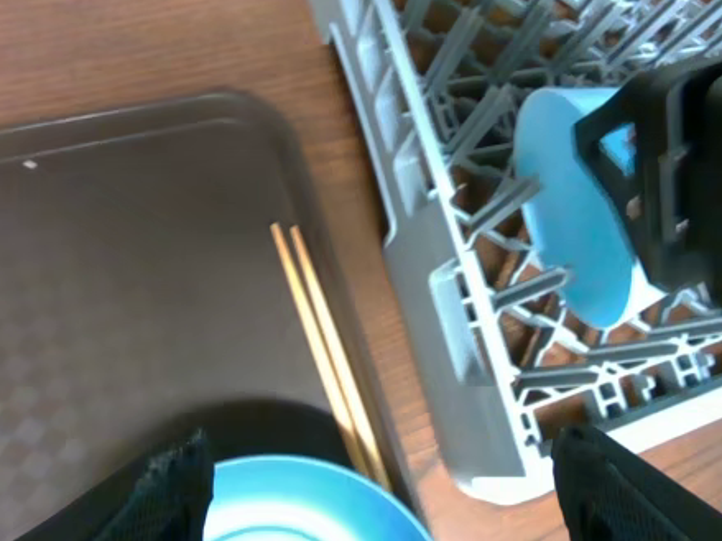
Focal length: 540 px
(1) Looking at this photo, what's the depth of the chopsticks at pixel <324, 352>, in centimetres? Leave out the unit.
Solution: 32.8
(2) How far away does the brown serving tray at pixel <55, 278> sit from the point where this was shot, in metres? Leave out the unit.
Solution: 0.312
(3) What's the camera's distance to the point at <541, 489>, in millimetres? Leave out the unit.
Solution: 317
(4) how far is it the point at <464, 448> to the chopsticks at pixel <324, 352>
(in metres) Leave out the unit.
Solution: 0.099
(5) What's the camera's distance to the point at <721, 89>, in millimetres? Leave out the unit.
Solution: 120
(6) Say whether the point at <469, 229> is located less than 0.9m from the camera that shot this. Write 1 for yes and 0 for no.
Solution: 1
